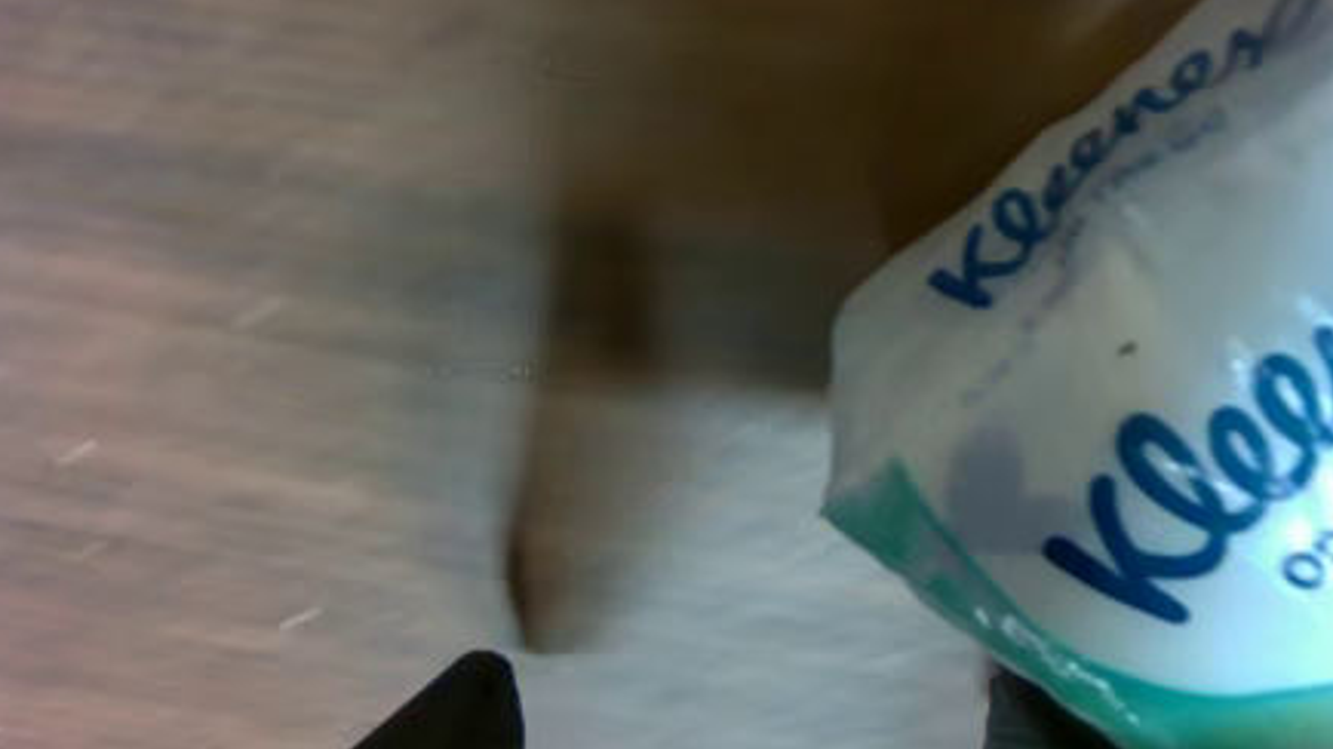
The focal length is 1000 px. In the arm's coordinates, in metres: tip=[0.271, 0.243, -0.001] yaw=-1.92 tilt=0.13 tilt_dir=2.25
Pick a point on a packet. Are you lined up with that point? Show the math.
Packet: pixel (1294, 388)
Spot straight below the gripper: (765, 651)
Error right in the picture ≈ 0.032 m
Error up in the picture ≈ 0.047 m
Picture right, in the arm's axes = (cos(yaw), sin(yaw)) = (cos(-1.92), sin(-1.92)) = (-0.342, -0.940)
Picture up, in the arm's axes = (-sin(yaw), cos(yaw)) = (0.940, -0.342)
Move = error right · picture right + error up · picture up = 0.032 · (-0.342, -0.940) + 0.047 · (0.940, -0.342) = (0.033, -0.046) m
Goal = tip + move = (0.271, 0.243) + (0.033, -0.046) = (0.304, 0.197) m
Length of the move = √(0.033² + (-0.046)²) = 0.057 m
Lined up (within 0.02 m)? 0.057 ≥ 0.02, so no
